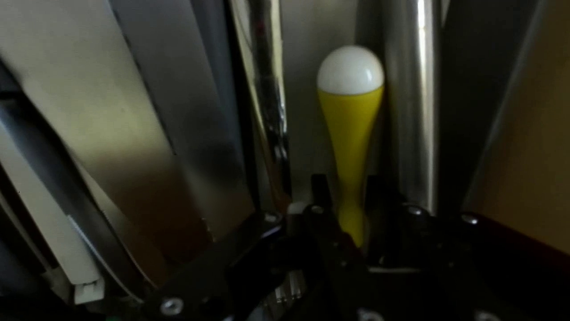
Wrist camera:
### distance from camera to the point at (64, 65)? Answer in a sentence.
The depth of the point at (64, 65) is 10.3cm.

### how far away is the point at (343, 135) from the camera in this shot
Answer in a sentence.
The point at (343, 135) appears at a camera distance of 14.4cm.

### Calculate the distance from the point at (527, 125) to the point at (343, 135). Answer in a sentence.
The estimated distance from the point at (343, 135) to the point at (527, 125) is 7.8cm.

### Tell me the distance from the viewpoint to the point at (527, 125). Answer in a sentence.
The z-distance from the camera to the point at (527, 125) is 13.9cm.

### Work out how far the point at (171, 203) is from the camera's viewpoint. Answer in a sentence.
Relative to the camera, the point at (171, 203) sits at a depth of 14.5cm.

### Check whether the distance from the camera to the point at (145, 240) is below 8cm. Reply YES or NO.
NO

